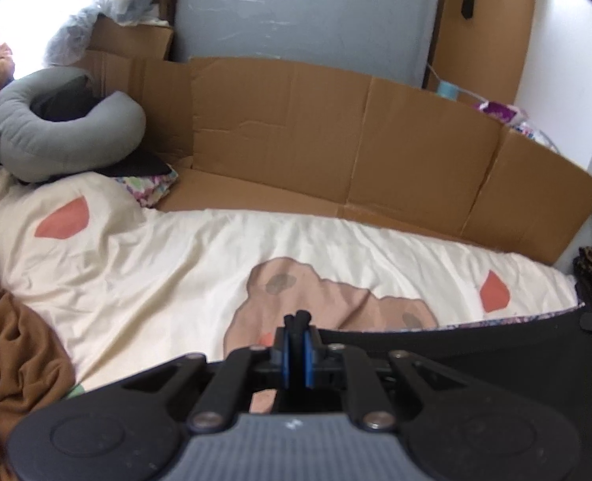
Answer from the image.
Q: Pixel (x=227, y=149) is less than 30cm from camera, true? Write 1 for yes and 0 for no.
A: 0
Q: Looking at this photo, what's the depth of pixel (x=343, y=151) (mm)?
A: 442mm.
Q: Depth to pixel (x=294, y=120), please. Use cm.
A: 43cm.
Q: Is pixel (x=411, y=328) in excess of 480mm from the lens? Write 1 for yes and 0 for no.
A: 0
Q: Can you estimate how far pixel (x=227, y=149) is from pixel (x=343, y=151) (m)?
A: 0.20m.
